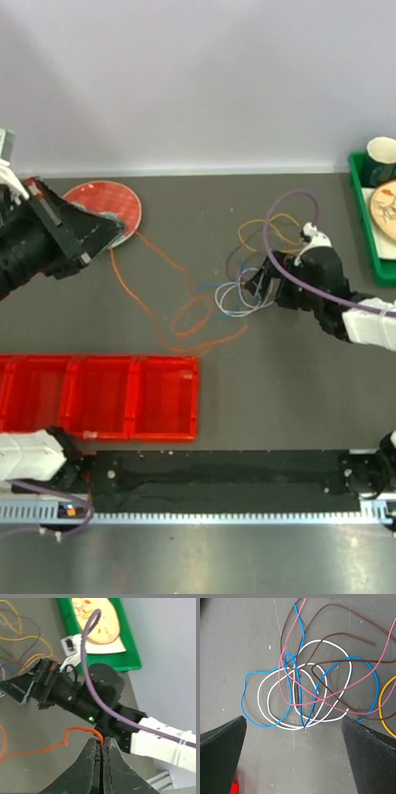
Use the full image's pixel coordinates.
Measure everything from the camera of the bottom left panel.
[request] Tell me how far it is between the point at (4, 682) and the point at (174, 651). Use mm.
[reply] 588 mm
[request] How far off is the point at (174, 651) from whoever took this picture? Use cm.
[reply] 95.2 cm
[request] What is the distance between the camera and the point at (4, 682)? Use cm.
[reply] 57.3 cm
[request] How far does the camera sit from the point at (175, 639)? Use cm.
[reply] 94.7 cm
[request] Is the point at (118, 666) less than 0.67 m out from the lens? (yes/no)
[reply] no
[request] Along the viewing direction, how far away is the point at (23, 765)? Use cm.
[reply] 65.9 cm
